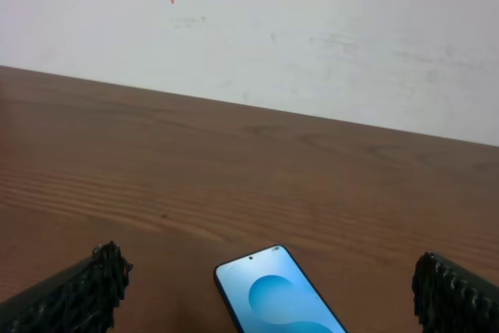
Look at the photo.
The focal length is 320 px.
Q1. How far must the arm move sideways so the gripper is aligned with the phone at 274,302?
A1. Right 4 mm

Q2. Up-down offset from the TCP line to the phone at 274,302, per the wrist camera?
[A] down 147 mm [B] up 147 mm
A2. [A] down 147 mm

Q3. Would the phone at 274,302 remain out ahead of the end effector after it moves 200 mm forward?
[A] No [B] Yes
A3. [A] No

